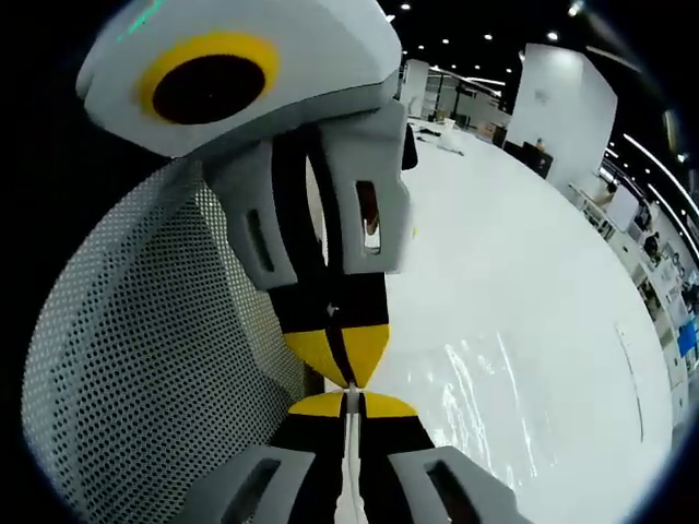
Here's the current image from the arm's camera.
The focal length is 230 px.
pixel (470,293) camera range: 9.9 in
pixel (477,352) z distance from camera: 7.8 in
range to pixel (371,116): 2.4 in
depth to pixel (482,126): 143.7 in
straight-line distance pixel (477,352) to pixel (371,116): 8.8 in
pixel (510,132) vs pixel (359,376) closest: pixel (359,376)
